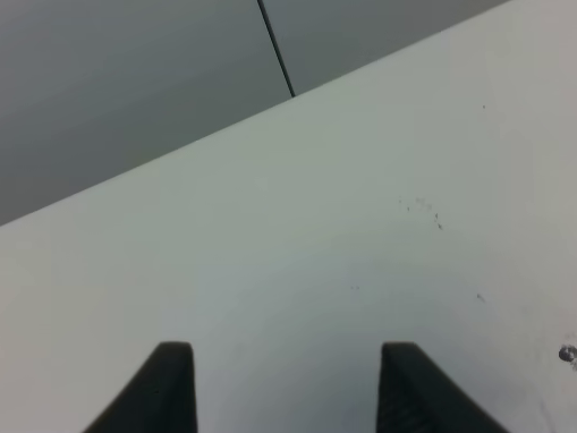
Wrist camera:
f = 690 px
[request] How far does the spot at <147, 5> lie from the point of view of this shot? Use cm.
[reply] The spot at <147, 5> sits about 42.4 cm away.
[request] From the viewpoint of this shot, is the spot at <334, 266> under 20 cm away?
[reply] Nope
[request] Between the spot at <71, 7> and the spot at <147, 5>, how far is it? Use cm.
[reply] My estimate is 4.6 cm.
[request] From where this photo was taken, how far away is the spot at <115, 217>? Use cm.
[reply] 34.5 cm from the camera.
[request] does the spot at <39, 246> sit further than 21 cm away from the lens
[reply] Yep
